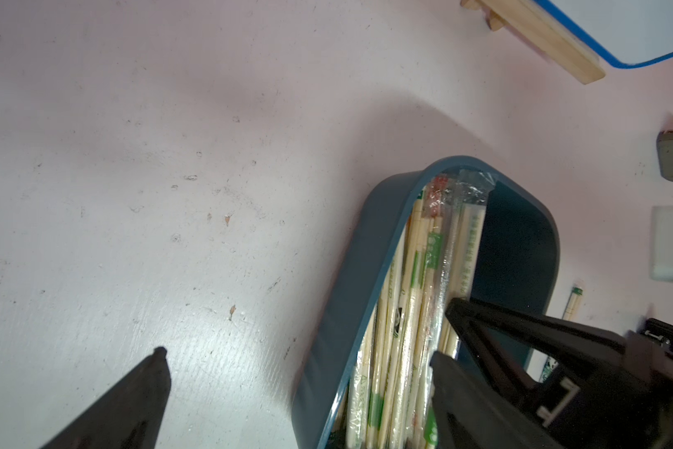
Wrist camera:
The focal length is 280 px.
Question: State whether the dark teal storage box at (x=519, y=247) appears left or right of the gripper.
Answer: That's right.

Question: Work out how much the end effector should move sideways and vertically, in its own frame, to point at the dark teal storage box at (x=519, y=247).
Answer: You'd move 19.5 cm to the right and 4.4 cm down.

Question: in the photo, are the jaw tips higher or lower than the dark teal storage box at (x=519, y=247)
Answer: In the photo, the jaw tips appear lower than the dark teal storage box at (x=519, y=247).

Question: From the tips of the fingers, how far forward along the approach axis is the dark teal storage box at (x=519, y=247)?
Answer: 14.1 cm.

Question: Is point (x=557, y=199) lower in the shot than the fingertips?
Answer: No.

